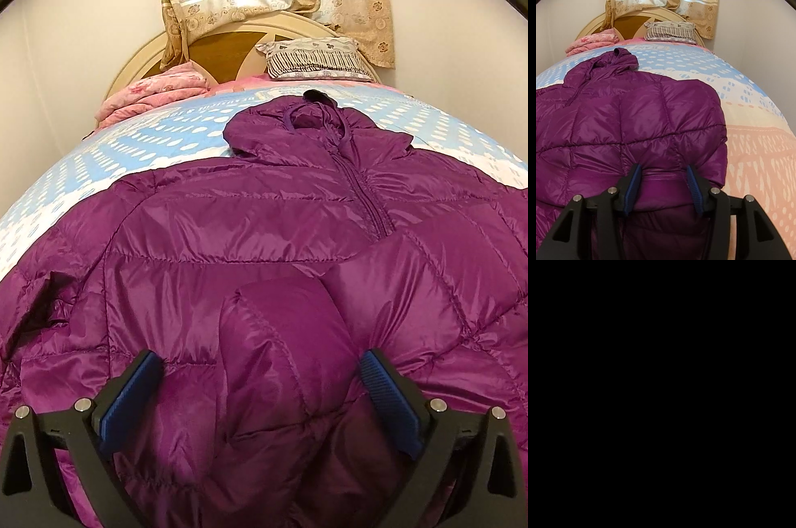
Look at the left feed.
Q1. Who's closer to the camera, the purple quilted hooded jacket near <256, 227> or the folded pink blanket near <150, 94>?
(a) the folded pink blanket
(b) the purple quilted hooded jacket
A1. b

Q2. Taking depth into account, what's the distance between the purple quilted hooded jacket near <256, 227> and the folded pink blanket near <150, 94>?
(a) 47.0 in
(b) 22.3 in
(c) 98.9 in
A2. a

Q3. What's the z-distance of the surface at <286, 255> from the camera?
(a) 8.8 in
(b) 22.4 in
(c) 5.5 in
(d) 14.1 in
A3. c

Q4. Of the surface at <400, 286> and the surface at <63, 232>, which is a longer way from the camera?
(a) the surface at <400, 286>
(b) the surface at <63, 232>
A4. b

Q5. Would you say the surface at <184, 298> or the surface at <345, 437> is farther from the camera?
(a) the surface at <184, 298>
(b) the surface at <345, 437>
A5. a

Q6. Of the two, the surface at <310, 463> and the surface at <101, 313>, which one is farther back?
(a) the surface at <310, 463>
(b) the surface at <101, 313>
A6. b

